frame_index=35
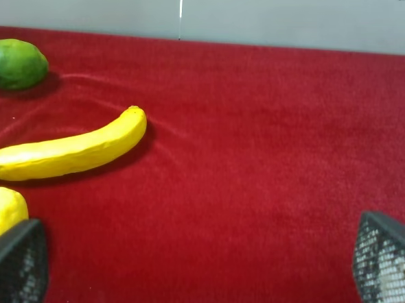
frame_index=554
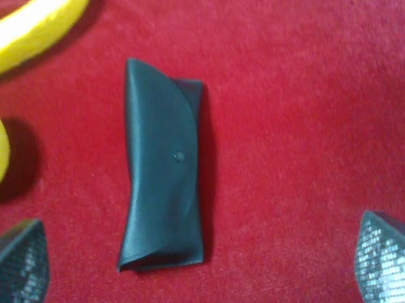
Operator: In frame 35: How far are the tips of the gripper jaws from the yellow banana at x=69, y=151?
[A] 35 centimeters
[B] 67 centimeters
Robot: A
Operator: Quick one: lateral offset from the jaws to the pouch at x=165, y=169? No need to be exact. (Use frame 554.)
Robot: 2 centimeters to the left
